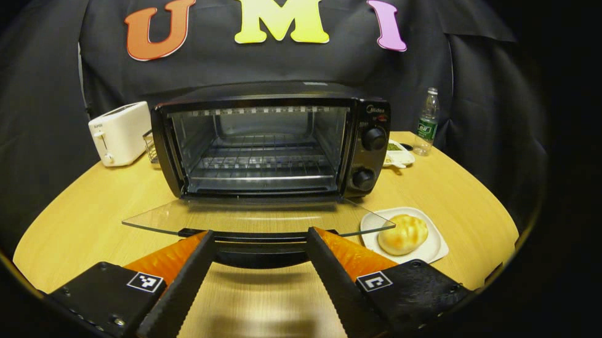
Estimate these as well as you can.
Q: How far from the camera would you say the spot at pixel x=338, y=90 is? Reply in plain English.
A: The depth of the spot at pixel x=338, y=90 is 25.3 cm.
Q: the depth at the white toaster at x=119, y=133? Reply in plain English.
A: The distance from the camera to the white toaster at x=119, y=133 comes out to 29.8 cm.
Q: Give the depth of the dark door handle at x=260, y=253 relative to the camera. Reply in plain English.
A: Seen from the camera, the dark door handle at x=260, y=253 lies at a depth of 13.8 cm.
